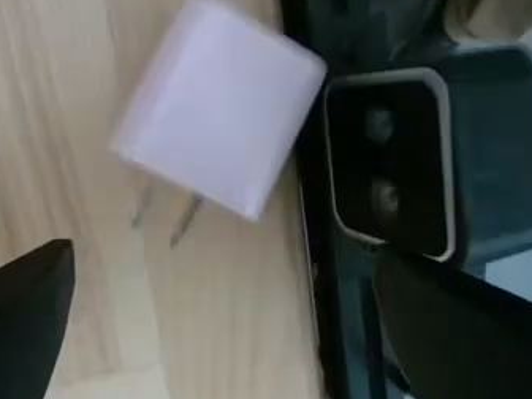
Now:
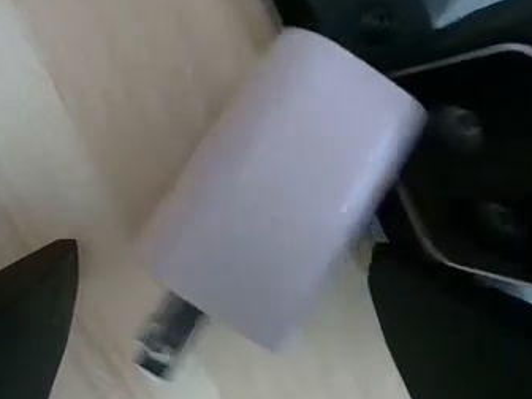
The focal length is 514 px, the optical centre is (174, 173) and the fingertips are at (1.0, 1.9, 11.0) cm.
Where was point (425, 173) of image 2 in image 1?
[347, 150]
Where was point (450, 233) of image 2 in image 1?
[354, 209]
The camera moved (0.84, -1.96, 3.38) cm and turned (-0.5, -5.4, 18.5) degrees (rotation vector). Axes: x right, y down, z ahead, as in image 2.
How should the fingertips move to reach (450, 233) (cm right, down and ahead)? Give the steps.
Same point in image 1: (354, 209)
Lens distortion: small
Corrected for the turn = (354, 209) rotated by (0.5, 5.4, -18.5) degrees = (411, 137)
Shift in y = 137 − 233 = -96 px
Pixels from centre = 137 − 173 = -36 px
Depth = (focal length × move down − pixels from centre × move ahead) ÷ shift = (514 × (-1.96) − (-36) × 3.38) ÷ (-96) = (-1007.44 − (-121.68)) ÷ (-96) = -885.76 ÷ (-96) = 9.2 cm
Right of the camera = (x − centre x) × depth ÷ focal length = (450 − 174) × 9.2 ÷ 514 = 4.9 cm
Down from the camera = (y − centre y) × depth ÷ focal length = (233 − 173) × 9.2 ÷ 514 = 1.1 cm
Offset = (right, down, depth) − fingertips = (4.9, 1.1, 9.2) − (1.0, 1.9, 11.0) = (3.9, -0.8, -1.8) cm
Between the fingers? maybe
